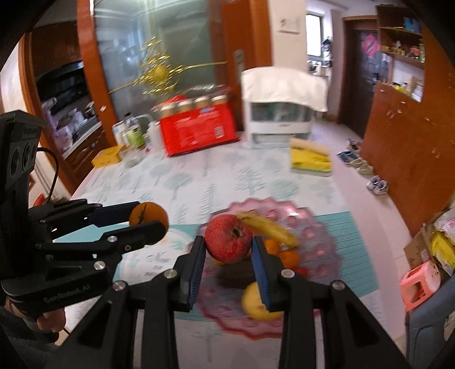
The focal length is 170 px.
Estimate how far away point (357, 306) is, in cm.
4.8
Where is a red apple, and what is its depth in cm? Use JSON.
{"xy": [228, 236], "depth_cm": 10.8}
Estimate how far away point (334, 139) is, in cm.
211.2
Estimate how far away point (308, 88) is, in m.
0.448
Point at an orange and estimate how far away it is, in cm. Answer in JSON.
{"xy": [146, 212], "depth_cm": 13.4}
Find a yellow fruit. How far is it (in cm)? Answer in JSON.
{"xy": [253, 306], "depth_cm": 20.6}
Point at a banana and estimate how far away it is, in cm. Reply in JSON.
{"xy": [259, 223], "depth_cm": 32.8}
